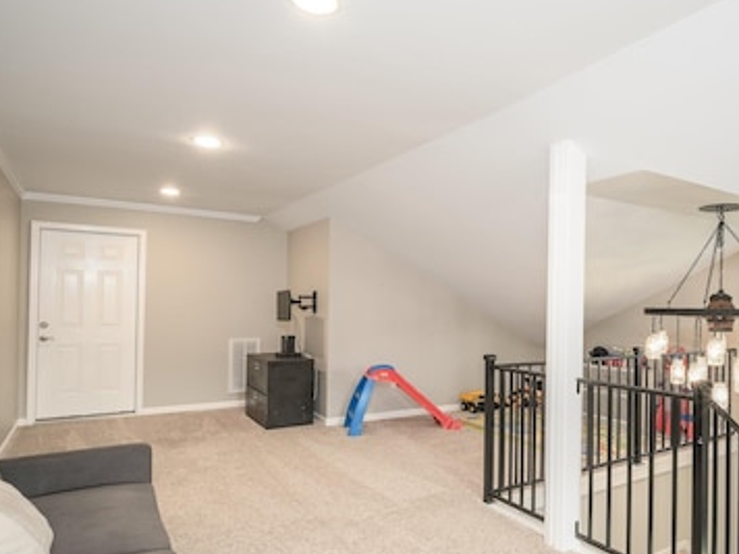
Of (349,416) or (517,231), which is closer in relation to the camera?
(517,231)

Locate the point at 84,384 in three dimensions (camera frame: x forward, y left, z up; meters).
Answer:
(6.55, 2.87, -1.15)

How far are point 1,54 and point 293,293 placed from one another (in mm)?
4246

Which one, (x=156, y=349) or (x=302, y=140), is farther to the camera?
(x=156, y=349)

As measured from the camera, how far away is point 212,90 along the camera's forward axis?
3.22m

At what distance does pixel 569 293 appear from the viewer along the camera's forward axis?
2.90 metres

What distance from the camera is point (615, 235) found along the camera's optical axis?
14.5 feet

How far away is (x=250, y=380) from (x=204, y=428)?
792 millimetres

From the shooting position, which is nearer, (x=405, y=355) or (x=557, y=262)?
(x=557, y=262)

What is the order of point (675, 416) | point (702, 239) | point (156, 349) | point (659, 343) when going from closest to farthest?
point (675, 416), point (659, 343), point (702, 239), point (156, 349)

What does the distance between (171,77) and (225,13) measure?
2.70 ft

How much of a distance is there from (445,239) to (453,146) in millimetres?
1637

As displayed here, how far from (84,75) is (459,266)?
11.6ft

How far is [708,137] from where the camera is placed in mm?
2448

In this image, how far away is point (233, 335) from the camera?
7083mm

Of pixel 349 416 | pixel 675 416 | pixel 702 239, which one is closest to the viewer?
pixel 675 416

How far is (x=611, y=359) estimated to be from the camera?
4.85 m

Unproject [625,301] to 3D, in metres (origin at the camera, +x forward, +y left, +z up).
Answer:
(5.89, -2.91, -0.29)

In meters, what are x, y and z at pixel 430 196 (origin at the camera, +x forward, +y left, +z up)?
(4.60, -0.53, 0.65)

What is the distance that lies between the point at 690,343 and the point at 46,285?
6.77 meters

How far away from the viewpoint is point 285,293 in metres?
6.77

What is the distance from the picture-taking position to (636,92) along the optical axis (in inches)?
97.2

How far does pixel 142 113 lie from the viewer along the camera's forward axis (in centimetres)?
369
